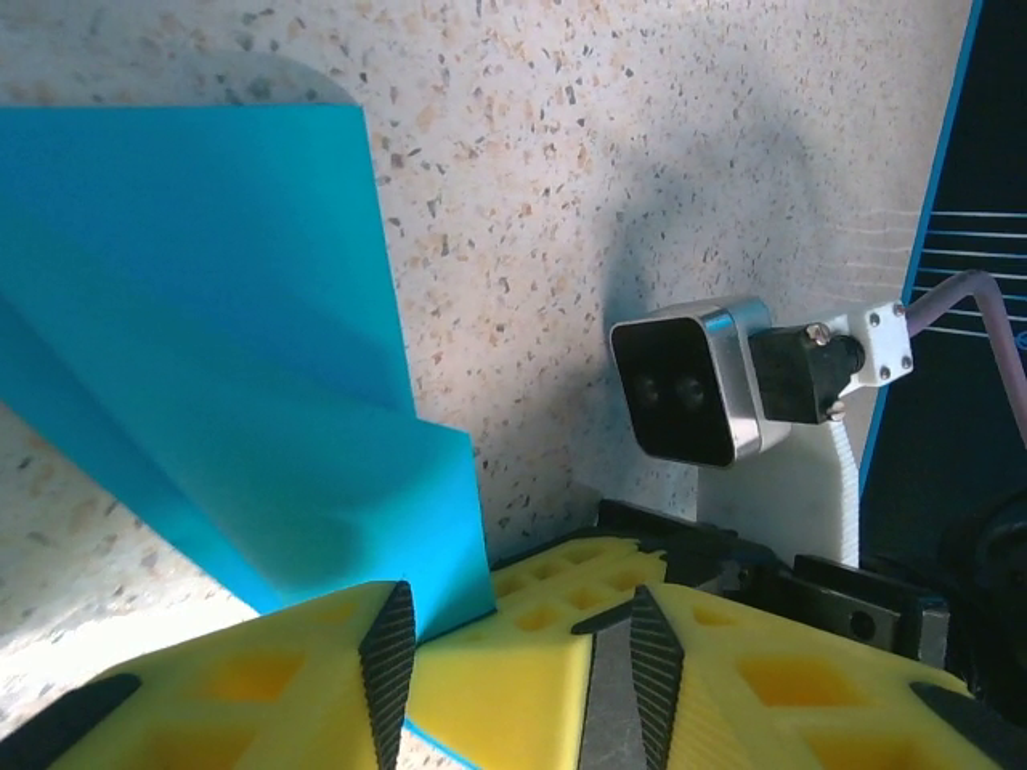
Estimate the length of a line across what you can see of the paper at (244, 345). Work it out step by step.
Actual size ≈ 8.6 cm
Endpoints: (242, 110), (248, 602)
Size in pixels = √((248 − 242)² + (602 − 110)²) = 492 px
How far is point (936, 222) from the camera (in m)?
0.594
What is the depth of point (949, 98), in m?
0.518
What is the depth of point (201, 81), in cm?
9.4
